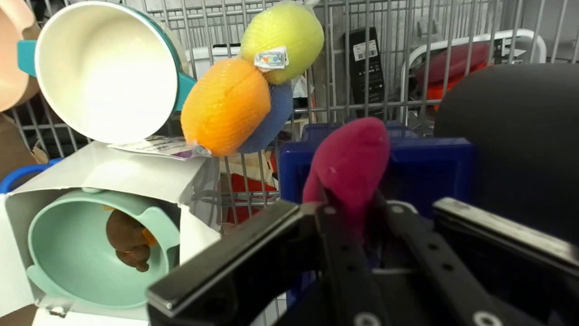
Q: Find the depth of the spot at (171, 124). Use inches.
A: 13.1 inches.
Q: Determine the distance from the spot at (215, 128) to the spot at (453, 126). Use inches.
A: approx 8.1 inches
Q: Estimate depth: the spot at (301, 222). Use inches.
A: Close to 4.8 inches.
Q: Along the viewing direction, how far away is the spot at (153, 152)? Use inches.
A: That's 10.7 inches.
Q: What's the z-distance of the spot at (343, 306) from the camera? Use inches.
A: 2.9 inches from the camera.
